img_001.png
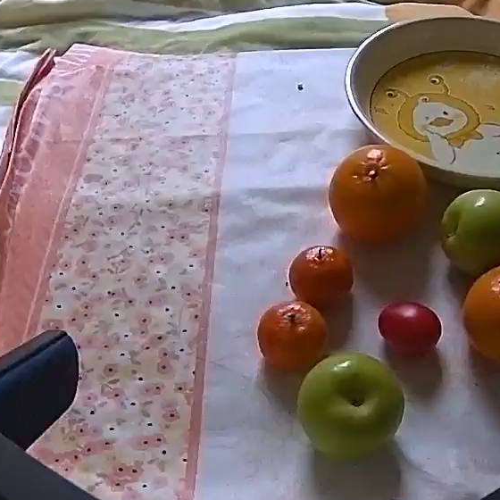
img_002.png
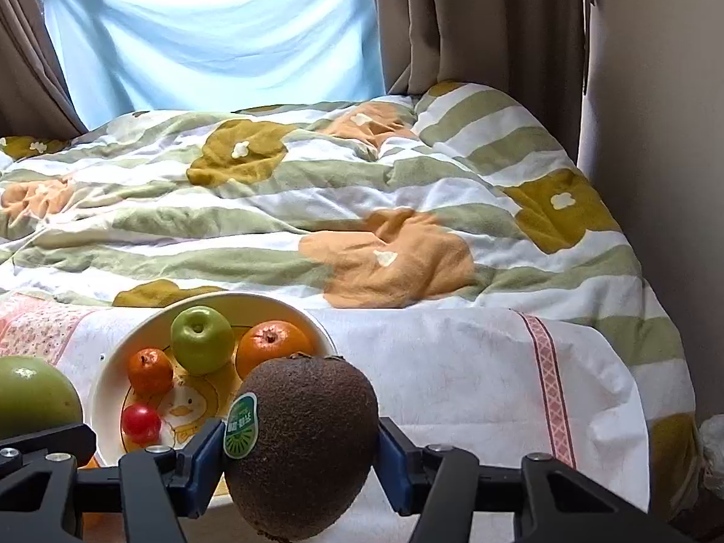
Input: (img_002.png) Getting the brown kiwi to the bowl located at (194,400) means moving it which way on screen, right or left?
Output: left
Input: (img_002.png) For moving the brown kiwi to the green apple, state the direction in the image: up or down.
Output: up
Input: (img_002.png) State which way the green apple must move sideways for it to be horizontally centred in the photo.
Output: right
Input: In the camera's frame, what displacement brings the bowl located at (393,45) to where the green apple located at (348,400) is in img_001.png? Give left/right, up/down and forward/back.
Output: left: 57 mm, then down: 214 mm, then back: 237 mm
